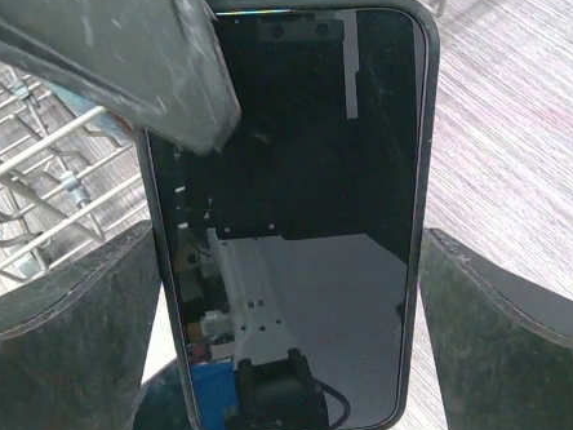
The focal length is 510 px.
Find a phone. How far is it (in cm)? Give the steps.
Position in the image: (289, 229)
Edges: (152, 220), (423, 214)
Apparent span = sqrt((423 - 152)**2 + (220 - 214)**2) = 271 px
Actual span ~ 7.5 cm
Depth = focal length * actual span / apparent span = 510 * 7.5 / 271 = 14.1 cm
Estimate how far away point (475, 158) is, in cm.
39.1
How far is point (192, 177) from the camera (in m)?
0.133
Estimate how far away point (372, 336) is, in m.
0.158
